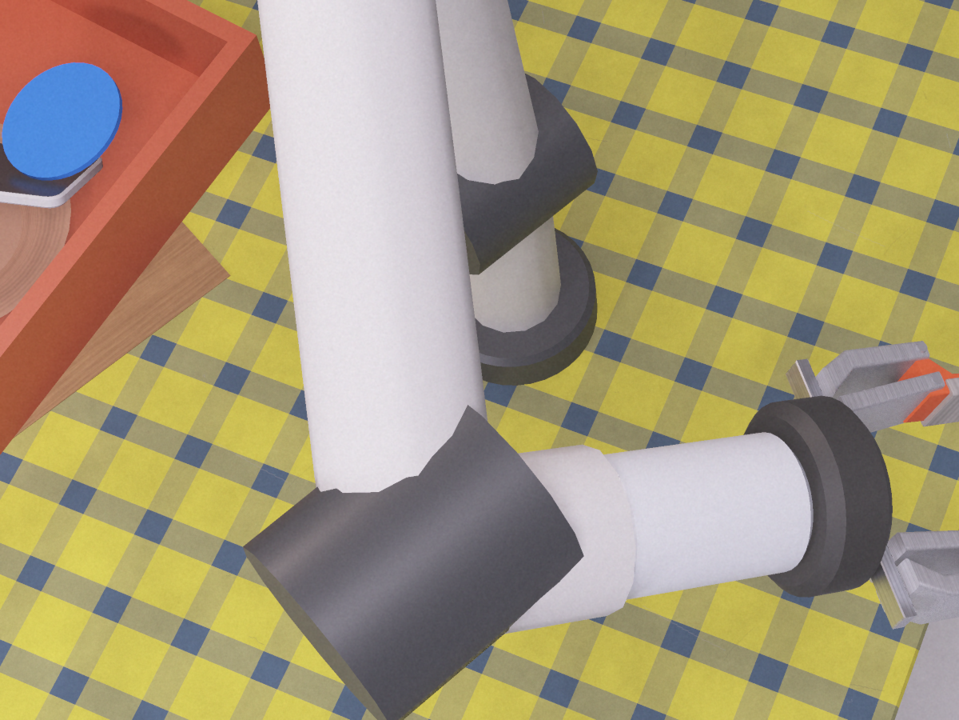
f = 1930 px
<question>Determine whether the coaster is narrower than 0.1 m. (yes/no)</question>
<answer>Yes</answer>
